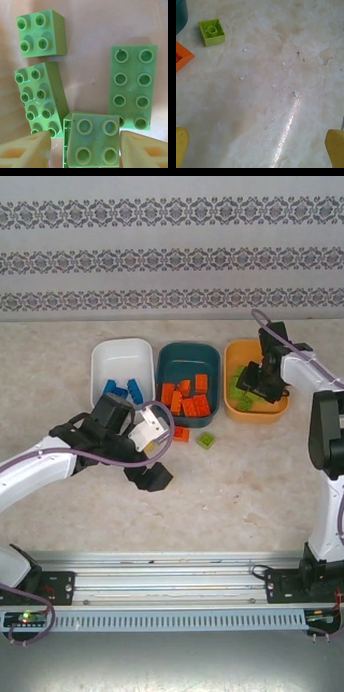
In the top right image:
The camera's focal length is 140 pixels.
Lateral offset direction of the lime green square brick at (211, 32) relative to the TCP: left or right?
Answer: left
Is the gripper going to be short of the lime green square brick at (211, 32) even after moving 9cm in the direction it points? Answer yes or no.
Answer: Yes
